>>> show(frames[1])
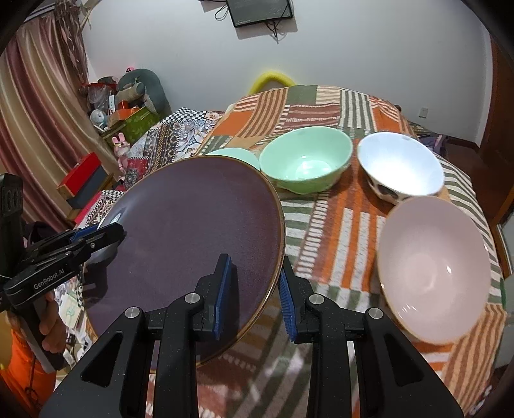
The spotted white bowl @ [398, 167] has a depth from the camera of 0.26 m.
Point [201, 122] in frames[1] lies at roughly 0.83 m from the camera.
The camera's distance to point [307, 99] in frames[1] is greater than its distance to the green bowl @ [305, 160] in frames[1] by 0.26 m.
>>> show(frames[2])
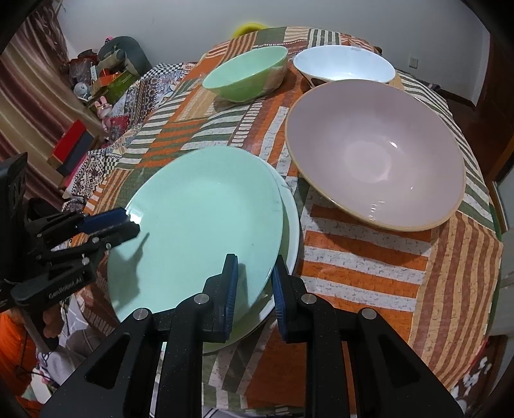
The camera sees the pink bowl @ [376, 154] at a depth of 0.16 m.
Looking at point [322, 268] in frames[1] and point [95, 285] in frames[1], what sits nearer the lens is point [95, 285] in frames[1].
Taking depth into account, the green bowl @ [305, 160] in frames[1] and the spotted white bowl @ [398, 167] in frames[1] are 0.17 m apart.
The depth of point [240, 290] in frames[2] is 0.11 m.
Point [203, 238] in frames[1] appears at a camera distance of 0.15 m.
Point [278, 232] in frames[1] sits 0.12 m from the camera.
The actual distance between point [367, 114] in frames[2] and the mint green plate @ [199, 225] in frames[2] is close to 0.20 m.
